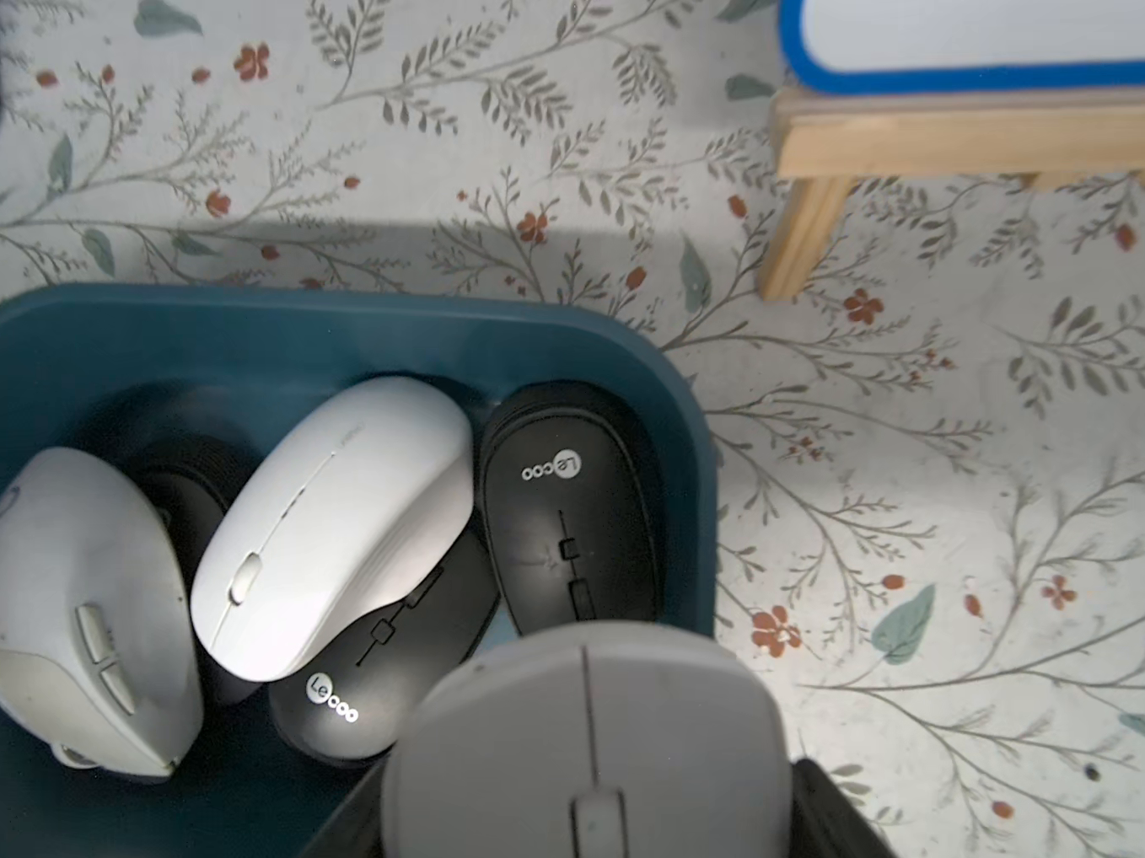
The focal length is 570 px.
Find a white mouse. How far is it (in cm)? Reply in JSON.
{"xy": [350, 512], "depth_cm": 18.0}
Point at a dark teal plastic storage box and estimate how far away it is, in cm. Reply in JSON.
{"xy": [91, 368], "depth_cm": 19.7}
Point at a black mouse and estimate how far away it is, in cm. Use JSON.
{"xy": [344, 702], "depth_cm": 19.4}
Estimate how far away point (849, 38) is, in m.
0.139
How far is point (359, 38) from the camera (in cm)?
24.5
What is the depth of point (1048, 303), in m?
0.227
